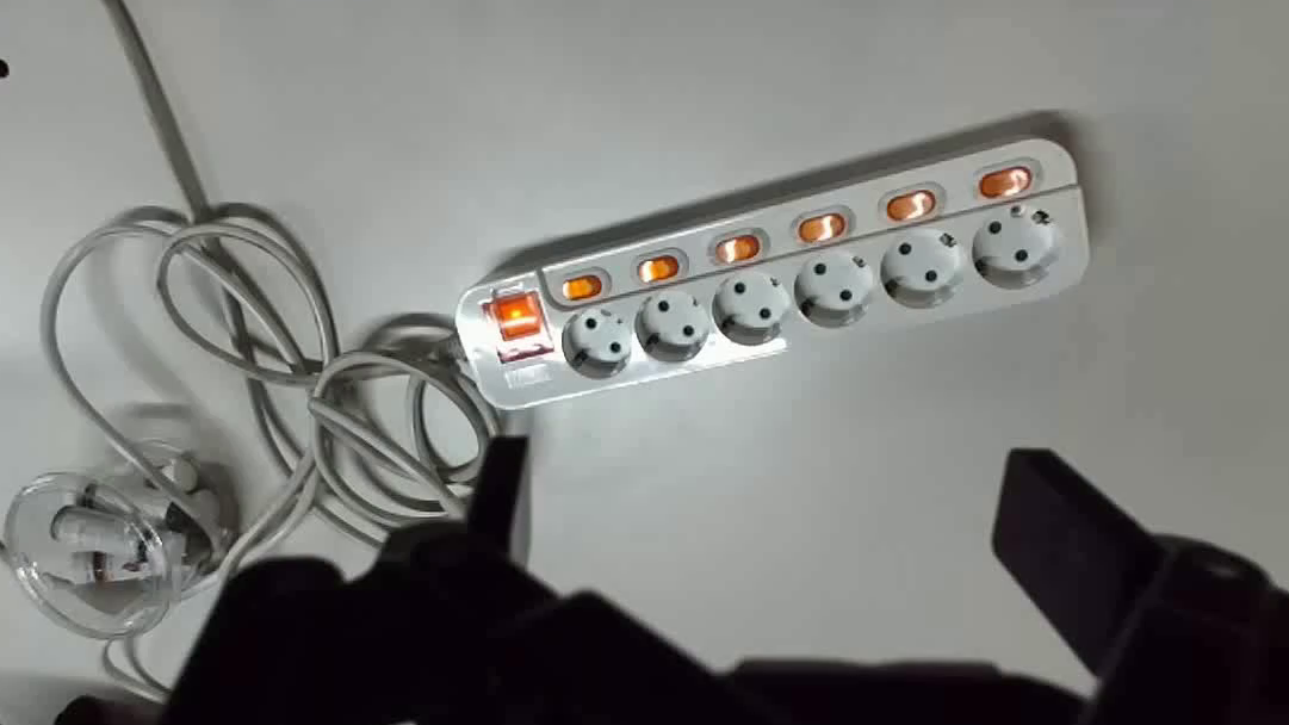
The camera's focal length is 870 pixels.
### What width must the gripper clear to close on the white power strip in mm?
about 76 mm

